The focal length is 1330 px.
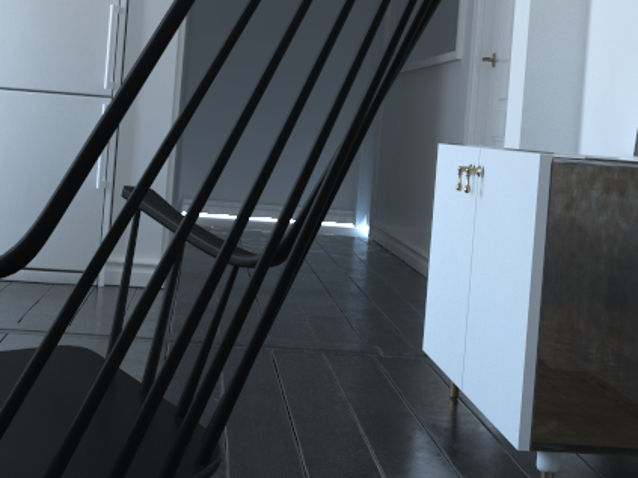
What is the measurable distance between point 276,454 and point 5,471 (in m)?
1.60

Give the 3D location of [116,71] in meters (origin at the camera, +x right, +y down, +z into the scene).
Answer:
(-0.87, -0.72, 5.68)

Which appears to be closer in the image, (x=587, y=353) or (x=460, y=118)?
(x=460, y=118)

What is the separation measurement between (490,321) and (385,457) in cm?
40

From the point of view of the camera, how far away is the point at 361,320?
17.5 ft

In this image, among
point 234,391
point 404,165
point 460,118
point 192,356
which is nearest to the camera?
point 234,391

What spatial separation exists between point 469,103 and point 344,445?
3.23m

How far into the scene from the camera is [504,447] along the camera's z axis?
3.34m

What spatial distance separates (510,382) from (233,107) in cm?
791

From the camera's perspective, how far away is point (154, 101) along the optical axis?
18.9 ft

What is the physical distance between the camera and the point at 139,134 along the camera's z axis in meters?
5.78

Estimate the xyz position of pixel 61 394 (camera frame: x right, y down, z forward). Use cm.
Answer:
(-35, 21, 181)

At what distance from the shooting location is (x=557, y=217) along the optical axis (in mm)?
7416

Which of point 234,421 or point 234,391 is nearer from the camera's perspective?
point 234,391

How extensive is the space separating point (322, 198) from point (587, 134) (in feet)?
9.82

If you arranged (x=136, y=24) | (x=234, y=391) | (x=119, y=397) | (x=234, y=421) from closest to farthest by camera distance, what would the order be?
(x=234, y=391), (x=119, y=397), (x=234, y=421), (x=136, y=24)

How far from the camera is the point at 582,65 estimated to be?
4.43m

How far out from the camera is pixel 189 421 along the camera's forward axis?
156 centimetres

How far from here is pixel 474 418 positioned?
364cm

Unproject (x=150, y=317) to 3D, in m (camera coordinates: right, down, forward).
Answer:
(-0.63, 0.29, 4.99)

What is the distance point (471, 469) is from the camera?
3.08 m

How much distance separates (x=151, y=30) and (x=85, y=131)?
0.53 meters
